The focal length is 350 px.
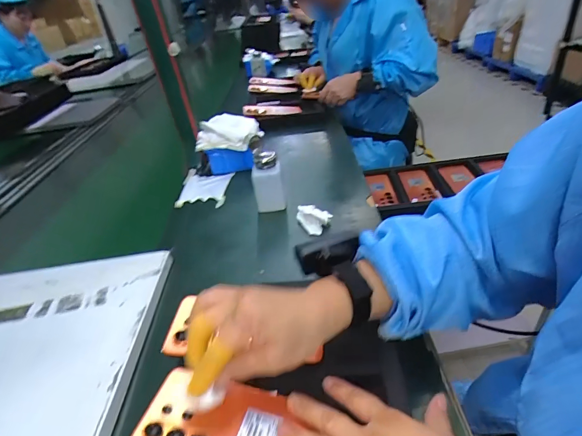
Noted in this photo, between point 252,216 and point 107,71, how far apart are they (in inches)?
79.09

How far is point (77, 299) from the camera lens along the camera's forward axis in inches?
19.95

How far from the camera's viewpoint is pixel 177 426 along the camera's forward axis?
0.31 metres

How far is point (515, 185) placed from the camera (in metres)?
0.28

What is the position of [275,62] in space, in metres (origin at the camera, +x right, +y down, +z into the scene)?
(-0.068, -0.735, 1.663)

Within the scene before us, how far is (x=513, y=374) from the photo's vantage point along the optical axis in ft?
1.24

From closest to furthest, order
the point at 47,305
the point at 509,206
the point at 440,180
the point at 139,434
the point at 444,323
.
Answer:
1. the point at 509,206
2. the point at 139,434
3. the point at 444,323
4. the point at 47,305
5. the point at 440,180

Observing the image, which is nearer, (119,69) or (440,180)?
(440,180)

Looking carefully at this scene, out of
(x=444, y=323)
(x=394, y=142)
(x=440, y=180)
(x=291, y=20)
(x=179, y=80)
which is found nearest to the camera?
(x=444, y=323)

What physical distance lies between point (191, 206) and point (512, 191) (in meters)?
0.58

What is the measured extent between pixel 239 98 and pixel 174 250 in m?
0.80

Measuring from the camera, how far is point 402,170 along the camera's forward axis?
1.04m

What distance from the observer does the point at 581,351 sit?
0.21m

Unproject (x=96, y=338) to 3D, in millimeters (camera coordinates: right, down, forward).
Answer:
(-234, 146, 441)

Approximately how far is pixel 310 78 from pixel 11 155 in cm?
112.0

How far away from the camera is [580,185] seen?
22.5 cm

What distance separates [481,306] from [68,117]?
5.152 feet

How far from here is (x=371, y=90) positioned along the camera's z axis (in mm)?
1033

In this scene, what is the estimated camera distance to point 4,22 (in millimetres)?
2036

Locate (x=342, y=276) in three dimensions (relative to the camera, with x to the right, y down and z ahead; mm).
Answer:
(50, 56, 338)

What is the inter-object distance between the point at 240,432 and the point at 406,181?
0.87m

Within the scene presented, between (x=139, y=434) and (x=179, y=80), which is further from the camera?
(x=179, y=80)

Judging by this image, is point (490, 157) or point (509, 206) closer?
point (509, 206)
